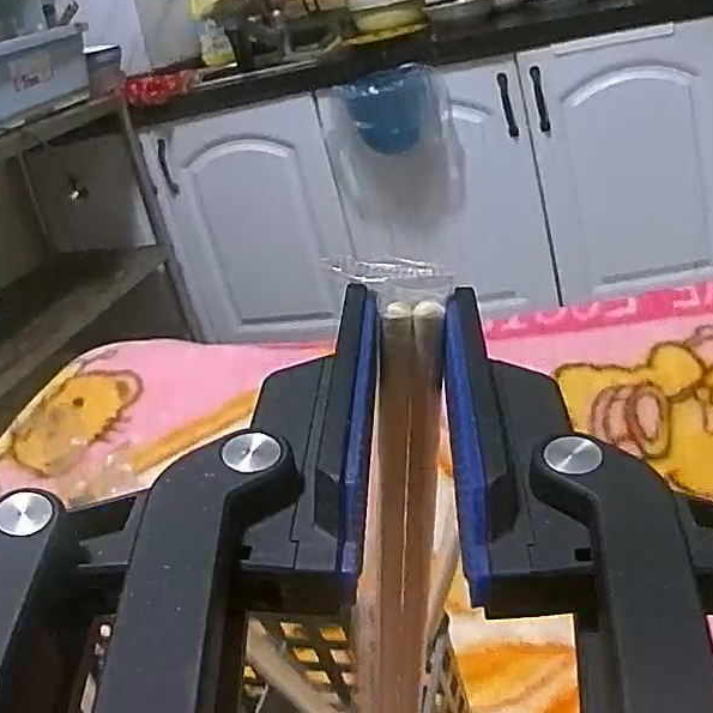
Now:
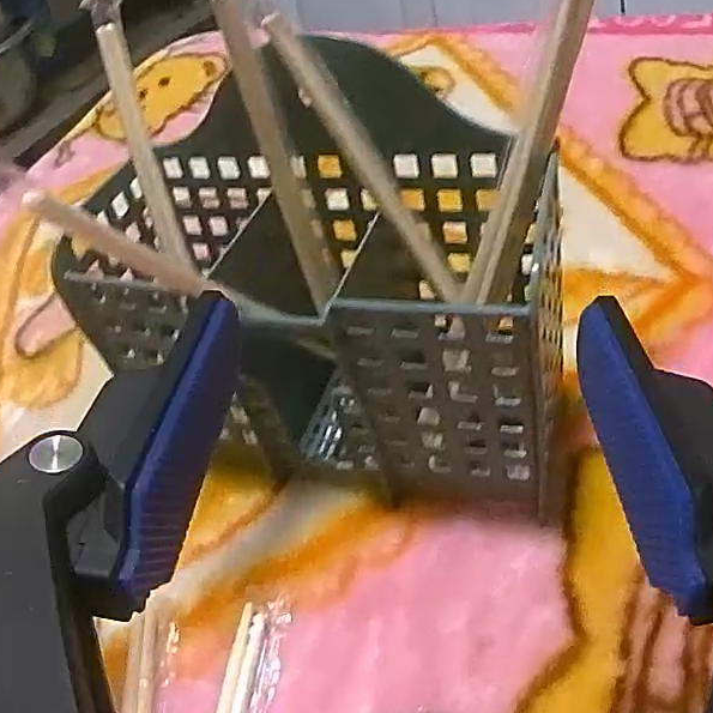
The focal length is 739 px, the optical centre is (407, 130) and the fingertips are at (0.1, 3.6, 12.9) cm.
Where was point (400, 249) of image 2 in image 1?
[298, 706]
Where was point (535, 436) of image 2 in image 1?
out of view
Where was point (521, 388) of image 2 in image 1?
out of view
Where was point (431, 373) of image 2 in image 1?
out of view
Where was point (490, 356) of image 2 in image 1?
out of view
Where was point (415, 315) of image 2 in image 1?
out of view
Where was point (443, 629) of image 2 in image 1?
out of view
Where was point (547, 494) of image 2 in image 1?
out of view
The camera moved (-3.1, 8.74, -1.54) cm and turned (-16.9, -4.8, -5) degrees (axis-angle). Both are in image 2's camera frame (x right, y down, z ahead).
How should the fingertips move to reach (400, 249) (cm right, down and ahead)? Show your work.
Match in image 1: (298, 706)
Lens distortion: too large to triangulate
Estimated depth ≈ 26.2 cm
Right of the camera = (x − centre x) × depth / focal length = (400 − 407) × 26.2 / 739 = -0.2 cm
Down from the camera = (y − centre y) × depth / focal length = (249 − 130) × 26.2 / 739 = 4.2 cm
From the fingertips = (right, down, depth) − fingertips = (-0.2, 4.2, 26.2) − (0.1, 3.6, 12.9) = (-0.3, 0.6, 13.3) cm
Is that point where the fingertips would close? no
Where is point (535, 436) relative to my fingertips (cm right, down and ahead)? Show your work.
Match in image 1: out of view, so can't triangulate
Estimated depth ≈ 22.2 cm
Right of the camera ≈ 4.1 cm
Down from the camera ≈ 9.9 cm
From the fingertips = (right, down, depth) − fingertips = (4.1, 9.9, 22.2) − (0.1, 3.6, 12.9) = (4.0, 6.3, 9.3) cm
Is that point where the fingertips would close? no
